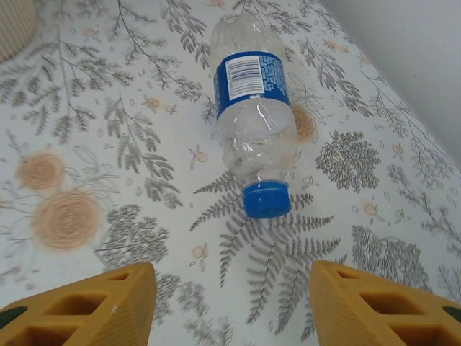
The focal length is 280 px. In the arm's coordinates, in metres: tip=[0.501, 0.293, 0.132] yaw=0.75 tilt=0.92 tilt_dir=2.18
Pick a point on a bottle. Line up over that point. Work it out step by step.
Bottle: at (256, 124)
Going straight down, the gripper lands at: (204, 293)
Gap right in the picture ≈ 0.026 m
Gap up in the picture ≈ 0.099 m
Picture right, in the arm's axes = (cos(yaw), sin(yaw)) = (cos(0.75), sin(0.75)) = (0.732, 0.682)
Picture up, in the arm's axes = (-sin(yaw), cos(yaw)) = (-0.682, 0.732)
Move = gap right × picture right + gap up × picture up = 0.026 × (0.732, 0.682) + 0.099 × (-0.682, 0.732) = (-0.048, 0.090) m
New position = tip + move = (0.501, 0.293) + (-0.048, 0.090) = (0.453, 0.383) m
Distance to move = √((-0.048)² + 0.090²) = 0.102 m
Lined up to begin with (within 0.02 m)? 0.102 ≥ 0.02, so no
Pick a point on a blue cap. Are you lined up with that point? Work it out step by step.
Blue cap: at (266, 198)
Going straight down, the gripper lands at: (204, 293)
Gap right in the picture ≈ 0.034 m
Gap up in the picture ≈ 0.053 m
Picture right, in the arm's axes = (cos(yaw), sin(yaw)) = (cos(0.75), sin(0.75)) = (0.732, 0.682)
Picture up, in the arm's axes = (-sin(yaw), cos(yaw)) = (-0.682, 0.732)
Move = gap right × picture right + gap up × picture up = 0.034 × (0.732, 0.682) + 0.053 × (-0.682, 0.732) = (-0.011, 0.062) m
New position = tip + move = (0.501, 0.293) + (-0.011, 0.062) = (0.490, 0.355) m
Distance to move = √((-0.011)² + 0.062²) = 0.063 m
Lined up (within 0.02 m)? 0.063 ≥ 0.02, so no
